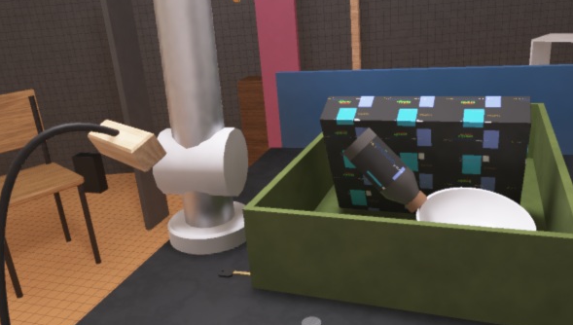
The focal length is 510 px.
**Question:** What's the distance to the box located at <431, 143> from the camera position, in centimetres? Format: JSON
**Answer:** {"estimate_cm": 75}

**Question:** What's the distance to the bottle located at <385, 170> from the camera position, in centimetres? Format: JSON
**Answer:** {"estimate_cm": 67}

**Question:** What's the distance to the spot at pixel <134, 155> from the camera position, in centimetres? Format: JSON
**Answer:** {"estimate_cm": 42}

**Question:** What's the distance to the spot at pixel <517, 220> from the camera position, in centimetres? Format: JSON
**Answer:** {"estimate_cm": 68}

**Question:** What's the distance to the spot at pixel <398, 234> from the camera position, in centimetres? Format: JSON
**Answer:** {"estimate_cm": 59}

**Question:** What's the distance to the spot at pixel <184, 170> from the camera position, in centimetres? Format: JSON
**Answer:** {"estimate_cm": 77}

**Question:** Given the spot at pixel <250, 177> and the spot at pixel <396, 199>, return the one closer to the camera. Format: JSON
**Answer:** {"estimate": "spot at pixel <396, 199>"}

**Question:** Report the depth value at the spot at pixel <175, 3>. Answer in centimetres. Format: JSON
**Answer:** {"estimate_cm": 71}

